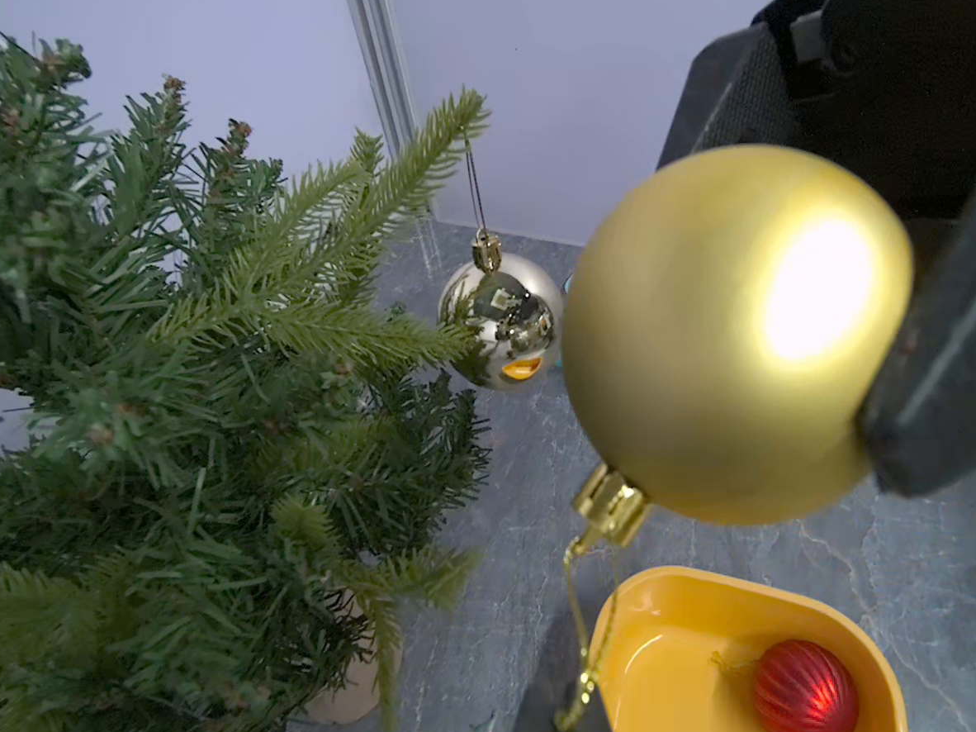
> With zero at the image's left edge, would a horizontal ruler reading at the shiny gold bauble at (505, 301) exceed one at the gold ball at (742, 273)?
no
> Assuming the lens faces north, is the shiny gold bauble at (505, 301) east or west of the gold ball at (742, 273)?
west
